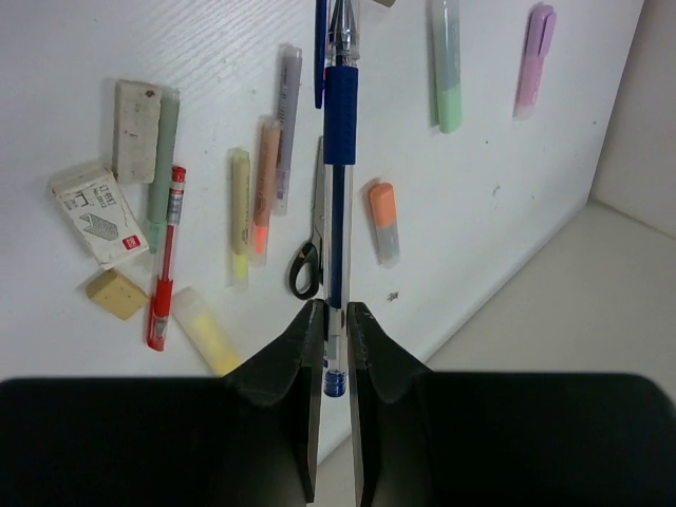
Prompt: From where the camera stands, is the boxed eraser @ x=98, y=211 or the red pen @ x=164, y=265 closer?
Response: the boxed eraser

Prompt: How far do you reckon the blue pen @ x=340, y=190 is from the pale-green marker @ x=446, y=63, in inches?
Response: about 10.7 in

Prompt: Depth check: which is nearer the camera, point x=241, y=270 or point x=312, y=292?
Response: point x=241, y=270

Prompt: Of the two, the yellow marker @ x=209, y=331 and the purple marker @ x=536, y=43, which one is farther back?
Response: the purple marker

Prompt: Which object has the greater depth, the pale-green marker @ x=446, y=63 or the orange marker @ x=382, y=222?
Response: the orange marker

Prompt: I want to know how far the blue pen @ x=340, y=190 is from the camera. (Unit: inches)
Response: about 4.8 in

Prompt: Okay, point x=331, y=372 versus point x=401, y=56: which one's closer to the camera?
Response: point x=331, y=372

Prompt: What's the camera's distance to point x=474, y=151, in inches?
Response: about 18.3 in

